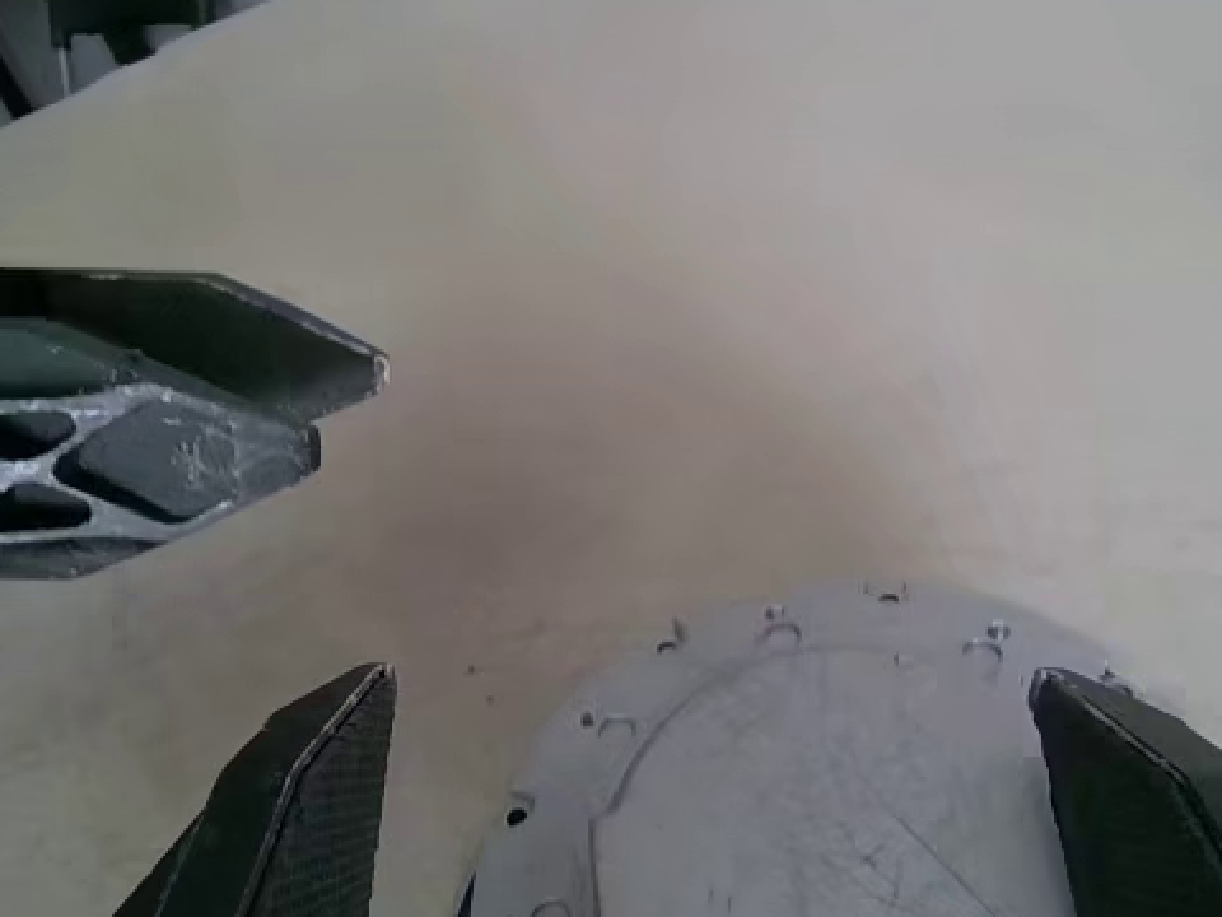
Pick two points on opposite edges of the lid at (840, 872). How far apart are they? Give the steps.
Real size ≈ 6.0 cm
Opposite edges: (474, 872), (1065, 872)
Size in pixels = 1065 - 474 = 591 px
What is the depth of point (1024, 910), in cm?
8.7
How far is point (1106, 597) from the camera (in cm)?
15.0
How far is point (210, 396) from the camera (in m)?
0.096
